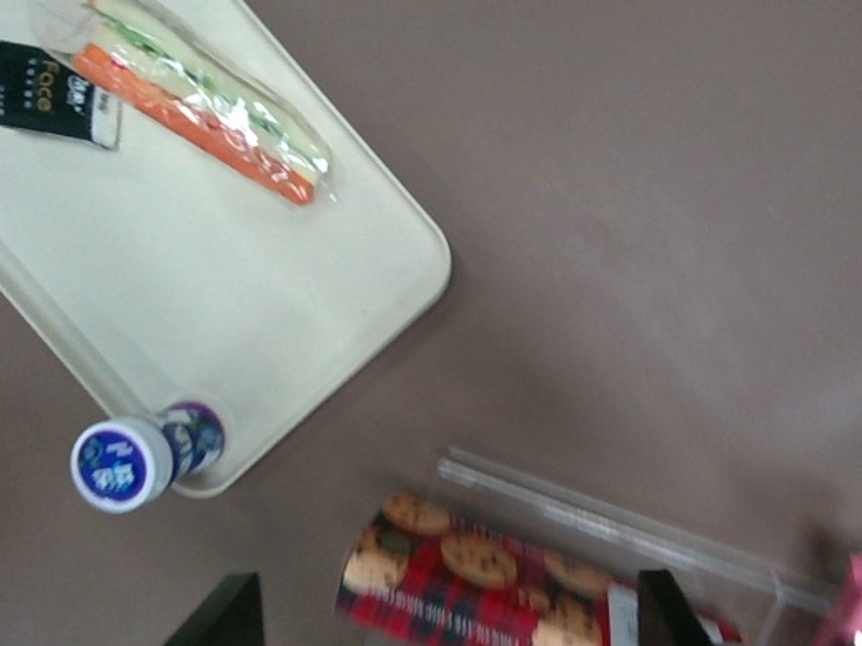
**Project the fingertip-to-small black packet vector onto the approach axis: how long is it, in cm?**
28.5 centimetres

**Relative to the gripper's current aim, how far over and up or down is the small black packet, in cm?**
29.0 centimetres to the left / 18.8 centimetres up

